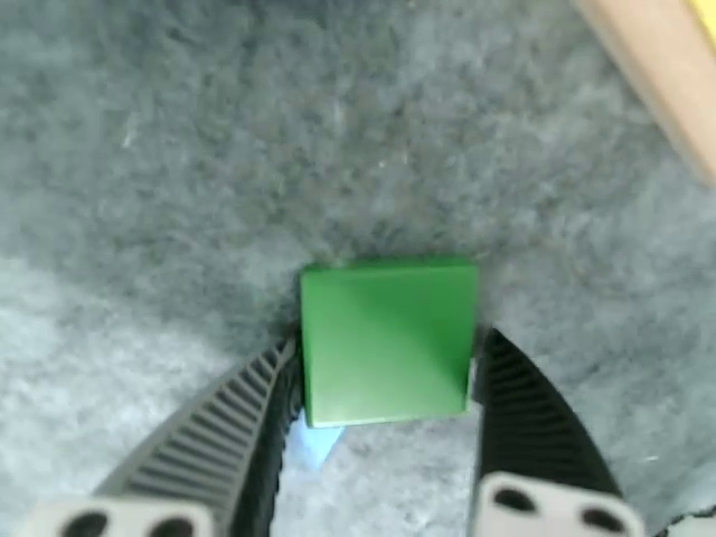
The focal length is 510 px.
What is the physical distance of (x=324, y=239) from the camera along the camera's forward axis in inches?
4.18

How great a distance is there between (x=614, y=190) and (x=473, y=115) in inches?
1.48

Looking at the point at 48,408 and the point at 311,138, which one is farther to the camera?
the point at 48,408

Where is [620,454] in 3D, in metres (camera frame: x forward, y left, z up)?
(0.170, -0.091, -0.064)

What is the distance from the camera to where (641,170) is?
0.107 meters

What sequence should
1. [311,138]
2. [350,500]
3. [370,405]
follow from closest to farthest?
[311,138]
[370,405]
[350,500]

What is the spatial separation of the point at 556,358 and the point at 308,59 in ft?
0.326

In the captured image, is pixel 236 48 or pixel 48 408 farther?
pixel 48 408

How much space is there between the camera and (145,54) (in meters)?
0.082

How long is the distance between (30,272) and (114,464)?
0.062 meters

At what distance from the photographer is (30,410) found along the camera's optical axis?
0.400ft

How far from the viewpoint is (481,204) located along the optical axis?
0.344 feet

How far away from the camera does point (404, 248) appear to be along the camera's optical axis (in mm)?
110

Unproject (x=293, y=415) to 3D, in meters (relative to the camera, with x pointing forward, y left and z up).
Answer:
(0.120, 0.012, -0.036)

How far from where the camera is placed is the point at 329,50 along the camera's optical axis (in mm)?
87

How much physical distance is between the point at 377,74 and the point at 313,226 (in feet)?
0.105

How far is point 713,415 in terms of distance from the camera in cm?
16.7
